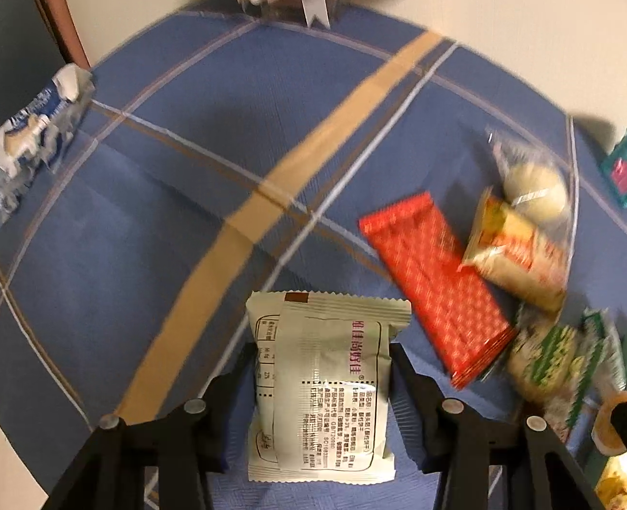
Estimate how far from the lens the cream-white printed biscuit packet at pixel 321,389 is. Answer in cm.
It's about 9.6 centimetres away.
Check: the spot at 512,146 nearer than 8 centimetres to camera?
no
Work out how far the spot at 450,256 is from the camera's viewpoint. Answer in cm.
I'd estimate 17.7 centimetres.
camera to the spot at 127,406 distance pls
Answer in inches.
That's 5.5 inches.
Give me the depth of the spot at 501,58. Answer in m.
Somewhere near 0.292 metres.
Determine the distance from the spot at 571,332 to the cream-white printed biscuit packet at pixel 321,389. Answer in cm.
Estimated: 16.6 centimetres.
